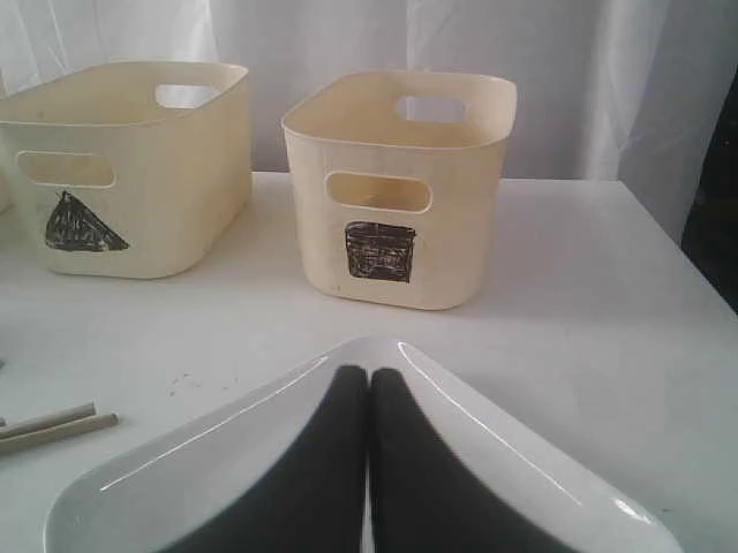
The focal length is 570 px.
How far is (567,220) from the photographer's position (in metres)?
0.634

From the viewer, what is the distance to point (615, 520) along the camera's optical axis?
298 mm

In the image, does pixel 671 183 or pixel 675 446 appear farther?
pixel 671 183

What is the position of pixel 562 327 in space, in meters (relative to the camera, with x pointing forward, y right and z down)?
(0.462, 0.158, 0.060)

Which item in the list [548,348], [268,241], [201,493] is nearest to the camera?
[201,493]

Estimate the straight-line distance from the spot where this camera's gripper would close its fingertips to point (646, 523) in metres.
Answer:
0.238

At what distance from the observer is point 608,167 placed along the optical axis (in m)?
0.792

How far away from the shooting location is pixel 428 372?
389mm

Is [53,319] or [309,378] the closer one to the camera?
[309,378]

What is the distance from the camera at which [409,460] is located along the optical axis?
81 millimetres

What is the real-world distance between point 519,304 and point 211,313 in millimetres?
263

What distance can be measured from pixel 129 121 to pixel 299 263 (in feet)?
0.932

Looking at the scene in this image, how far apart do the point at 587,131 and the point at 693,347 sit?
1.417 feet

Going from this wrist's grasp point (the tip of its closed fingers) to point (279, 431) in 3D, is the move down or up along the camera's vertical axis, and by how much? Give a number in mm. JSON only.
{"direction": "down", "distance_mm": 82}

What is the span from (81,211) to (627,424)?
1.477 ft

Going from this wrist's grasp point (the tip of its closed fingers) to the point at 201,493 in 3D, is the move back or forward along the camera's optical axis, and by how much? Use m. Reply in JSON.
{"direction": "forward", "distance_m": 0.206}

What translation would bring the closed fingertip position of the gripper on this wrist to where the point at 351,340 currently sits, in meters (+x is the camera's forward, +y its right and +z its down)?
(0.289, -0.011, 0.031)

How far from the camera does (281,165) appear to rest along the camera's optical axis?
2.636 ft

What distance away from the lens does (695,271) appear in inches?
21.16

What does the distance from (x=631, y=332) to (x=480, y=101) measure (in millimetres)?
273

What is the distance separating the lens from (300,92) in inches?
29.70

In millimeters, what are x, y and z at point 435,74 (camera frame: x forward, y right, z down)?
(588, 70, -185)

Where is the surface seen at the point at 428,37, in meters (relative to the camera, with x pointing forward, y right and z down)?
(0.722, 0.077, -0.273)

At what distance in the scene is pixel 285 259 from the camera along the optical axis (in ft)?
1.844

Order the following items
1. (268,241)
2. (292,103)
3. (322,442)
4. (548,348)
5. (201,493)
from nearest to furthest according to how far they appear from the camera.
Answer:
1. (322,442)
2. (201,493)
3. (548,348)
4. (268,241)
5. (292,103)

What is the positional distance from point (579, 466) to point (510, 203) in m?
0.405
